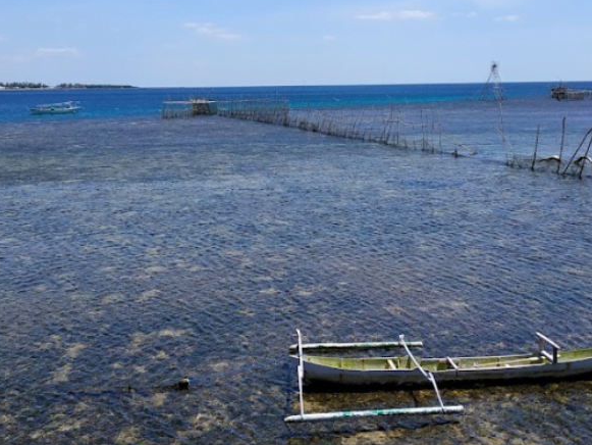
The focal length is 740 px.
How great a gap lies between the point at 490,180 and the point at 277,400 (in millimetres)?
23036

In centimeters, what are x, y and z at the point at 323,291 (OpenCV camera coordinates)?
(60, 147, 1582)

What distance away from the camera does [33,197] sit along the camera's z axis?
29.0m

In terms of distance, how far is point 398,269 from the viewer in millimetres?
17336

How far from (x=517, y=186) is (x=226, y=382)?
2125cm

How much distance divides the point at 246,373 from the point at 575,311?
6655 millimetres

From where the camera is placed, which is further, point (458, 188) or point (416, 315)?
point (458, 188)

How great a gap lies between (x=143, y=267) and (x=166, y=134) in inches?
1819

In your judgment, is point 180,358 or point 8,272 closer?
point 180,358

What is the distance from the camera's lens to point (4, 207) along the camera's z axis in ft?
87.9

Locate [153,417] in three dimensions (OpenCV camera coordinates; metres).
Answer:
(-1.99, 2.73, 10.45)

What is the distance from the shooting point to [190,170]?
36741mm

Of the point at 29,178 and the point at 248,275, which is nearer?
the point at 248,275

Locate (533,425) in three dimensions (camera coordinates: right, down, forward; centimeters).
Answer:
(321, 273, 989)

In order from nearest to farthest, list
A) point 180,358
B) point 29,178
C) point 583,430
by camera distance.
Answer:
point 583,430, point 180,358, point 29,178

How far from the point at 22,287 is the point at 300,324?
6732 millimetres

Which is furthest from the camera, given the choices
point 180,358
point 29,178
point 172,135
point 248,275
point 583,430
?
point 172,135

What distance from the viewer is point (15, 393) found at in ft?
37.0

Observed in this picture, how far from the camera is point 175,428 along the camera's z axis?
10166mm

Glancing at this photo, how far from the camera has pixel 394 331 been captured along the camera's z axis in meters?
13.4

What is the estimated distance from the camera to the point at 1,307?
15.2 metres

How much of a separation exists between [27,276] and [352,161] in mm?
24177

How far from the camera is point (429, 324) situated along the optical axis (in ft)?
44.8
